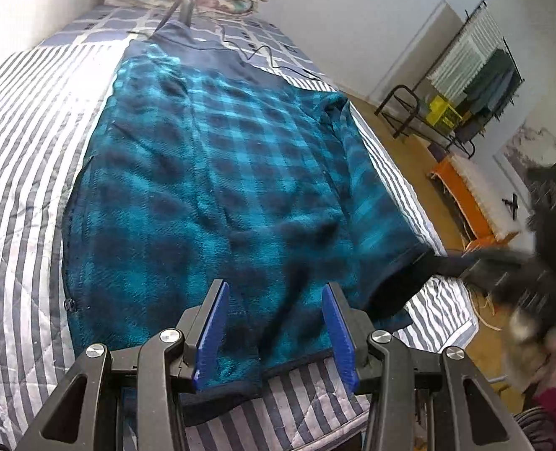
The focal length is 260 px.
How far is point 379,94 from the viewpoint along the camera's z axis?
2122 mm

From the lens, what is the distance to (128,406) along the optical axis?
4.94 inches

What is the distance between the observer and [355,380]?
6.6 centimetres

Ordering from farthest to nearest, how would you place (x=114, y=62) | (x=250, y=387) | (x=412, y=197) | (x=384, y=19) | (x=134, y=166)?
(x=384, y=19) > (x=412, y=197) > (x=114, y=62) > (x=134, y=166) > (x=250, y=387)

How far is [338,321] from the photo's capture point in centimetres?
9.0

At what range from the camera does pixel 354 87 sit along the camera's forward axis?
2016 millimetres

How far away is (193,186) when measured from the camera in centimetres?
26.7

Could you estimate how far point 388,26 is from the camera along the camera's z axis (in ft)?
4.835

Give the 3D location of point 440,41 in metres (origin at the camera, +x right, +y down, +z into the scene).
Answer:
(1.554, -1.735, 1.587)

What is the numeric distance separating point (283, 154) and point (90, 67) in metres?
0.435

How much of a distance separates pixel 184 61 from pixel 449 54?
2.072 meters

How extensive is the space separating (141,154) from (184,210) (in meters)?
0.086

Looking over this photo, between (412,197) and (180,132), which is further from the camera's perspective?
(412,197)

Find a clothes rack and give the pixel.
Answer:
(479, 82)

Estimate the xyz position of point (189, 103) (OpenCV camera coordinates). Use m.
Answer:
(-0.131, -0.182, 0.338)

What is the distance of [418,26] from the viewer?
4.816ft

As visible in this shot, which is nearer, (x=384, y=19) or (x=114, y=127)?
(x=114, y=127)

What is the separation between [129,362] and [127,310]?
0.136 metres
